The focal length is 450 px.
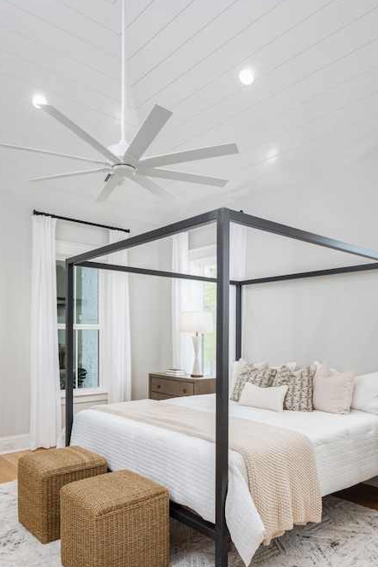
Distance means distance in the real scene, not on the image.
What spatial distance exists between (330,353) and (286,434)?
152 centimetres

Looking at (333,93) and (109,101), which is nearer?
(333,93)

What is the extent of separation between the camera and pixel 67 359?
329 cm

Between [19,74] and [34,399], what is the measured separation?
113 inches

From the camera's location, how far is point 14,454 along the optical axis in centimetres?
426

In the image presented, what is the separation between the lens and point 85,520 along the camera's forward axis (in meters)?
1.98

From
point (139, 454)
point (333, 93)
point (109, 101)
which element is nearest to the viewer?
point (139, 454)

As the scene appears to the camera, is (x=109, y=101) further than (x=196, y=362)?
No

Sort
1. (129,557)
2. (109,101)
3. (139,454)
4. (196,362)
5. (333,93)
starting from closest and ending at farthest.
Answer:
(129,557) → (139,454) → (333,93) → (109,101) → (196,362)

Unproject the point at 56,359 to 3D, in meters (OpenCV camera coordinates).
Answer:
(-1.37, 0.79, 4.61)

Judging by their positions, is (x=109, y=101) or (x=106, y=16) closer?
(x=106, y=16)

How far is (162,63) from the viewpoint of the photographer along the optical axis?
11.4 ft

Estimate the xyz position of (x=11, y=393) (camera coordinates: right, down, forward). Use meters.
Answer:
(-1.75, 1.09, 4.41)

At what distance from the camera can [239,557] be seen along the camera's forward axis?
2.27 metres

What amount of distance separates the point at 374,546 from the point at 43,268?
148 inches

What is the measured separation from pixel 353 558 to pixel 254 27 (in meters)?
3.19

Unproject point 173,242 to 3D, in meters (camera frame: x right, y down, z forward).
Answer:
(-0.18, -0.48, 5.41)

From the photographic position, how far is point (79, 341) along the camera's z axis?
5.06m

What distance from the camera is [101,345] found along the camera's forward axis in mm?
5228

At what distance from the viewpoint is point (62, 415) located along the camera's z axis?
466 centimetres

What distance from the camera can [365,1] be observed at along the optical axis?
2583 mm

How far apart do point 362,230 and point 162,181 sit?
2.18 meters

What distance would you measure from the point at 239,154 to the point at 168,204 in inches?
62.0
